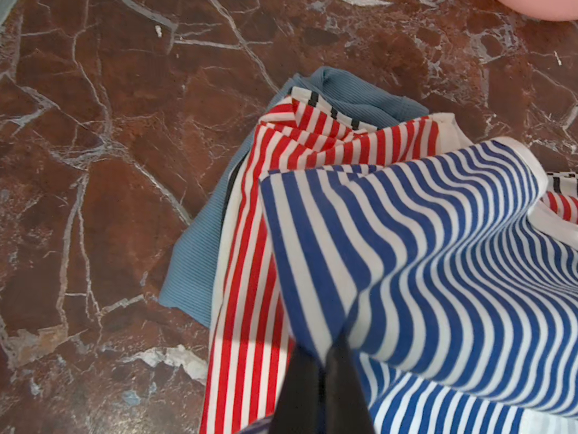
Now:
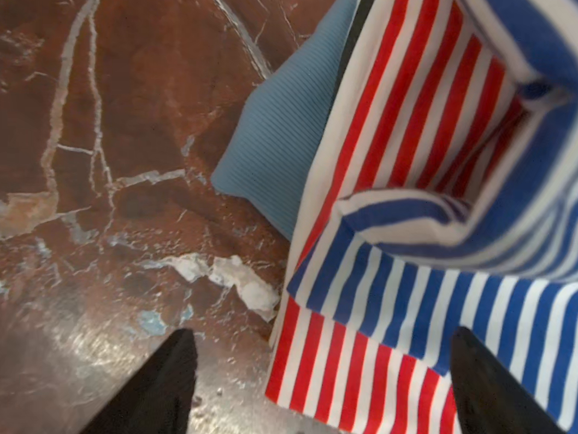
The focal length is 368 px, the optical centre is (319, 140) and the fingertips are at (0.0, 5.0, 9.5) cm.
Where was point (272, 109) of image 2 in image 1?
[190, 250]
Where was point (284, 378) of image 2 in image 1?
[208, 427]
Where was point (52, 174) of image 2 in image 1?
[63, 313]
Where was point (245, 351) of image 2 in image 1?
[192, 408]
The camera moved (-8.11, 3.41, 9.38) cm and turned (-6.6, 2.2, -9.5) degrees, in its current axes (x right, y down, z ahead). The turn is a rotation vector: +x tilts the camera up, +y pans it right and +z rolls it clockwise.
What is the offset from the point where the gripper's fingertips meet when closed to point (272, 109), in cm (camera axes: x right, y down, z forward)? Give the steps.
Match in image 1: (190, 250)
Lens distortion: small
Without the rotation = (190, 250) rotated by (6.6, -2.2, 9.5) degrees = (164, 183)
Parallax in x = 164 − 272 = -108 px
Pixels from centre = 164 − 319 = -155 px
Depth = (focal length × move right − pixels from centre × move ahead) ÷ parallax = (368 × (-8.11) − (-155) × 9.38) ÷ (-108) = (-2984.48 − (-1453.9)) ÷ (-108) = -1530.58 ÷ (-108) = 14.2 cm
Right of the camera = (x − centre x) × depth ÷ focal length = (272 − 319) × 14.2 ÷ 368 = -1.8 cm
Down from the camera = (y − centre y) × depth ÷ focal length = (109 − 140) × 14.2 ÷ 368 = -1.2 cm
From the fingertips = (right, down, depth) − fingertips = (-1.8, -1.2, 14.2) − (0.0, 5.0, 9.5) = (-1.8, -6.2, 4.7) cm
Between the fingers? no
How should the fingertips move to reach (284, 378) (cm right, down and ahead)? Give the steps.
Match in image 1: (208, 427)
Lens distortion: small
Without the rotation = (208, 427) rotated by (6.6, -2.2, 9.5) degrees = (161, 346)
Parallax in x = 161 − 284 = -123 px
Pixels from centre = 161 − 319 = -158 px
Depth = (focal length × move right − pixels from centre × move ahead) ÷ parallax = (368 × (-8.11) − (-158) × 9.38) ÷ (-123) = (-2984.48 − (-1482.04)) ÷ (-123) = -1502.44 ÷ (-123) = 12.2 cm
Right of the camera ≈ -1.2 cm
Down from the camera ≈ 7.4 cm
From the fingertips = (right, down, depth) − fingertips = (-1.2, 7.4, 12.2) − (0.0, 5.0, 9.5) = (-1.2, 2.4, 2.7) cm
Between the fingers? no
